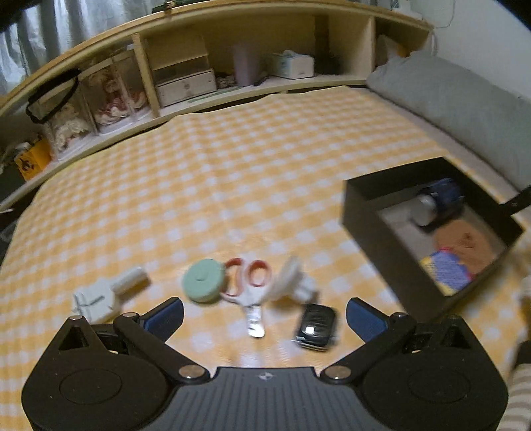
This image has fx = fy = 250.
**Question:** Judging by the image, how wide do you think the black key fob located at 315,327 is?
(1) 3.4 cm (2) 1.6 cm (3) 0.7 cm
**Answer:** (1)

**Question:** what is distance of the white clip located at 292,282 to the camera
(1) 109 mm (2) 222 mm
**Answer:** (2)

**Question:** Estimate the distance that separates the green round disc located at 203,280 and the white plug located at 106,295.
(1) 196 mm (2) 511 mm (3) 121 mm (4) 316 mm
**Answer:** (3)

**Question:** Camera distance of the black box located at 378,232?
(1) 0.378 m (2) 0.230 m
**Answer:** (2)

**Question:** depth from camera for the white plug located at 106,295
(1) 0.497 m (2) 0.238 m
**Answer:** (2)

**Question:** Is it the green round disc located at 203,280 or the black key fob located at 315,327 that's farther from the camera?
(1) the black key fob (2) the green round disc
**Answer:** (2)

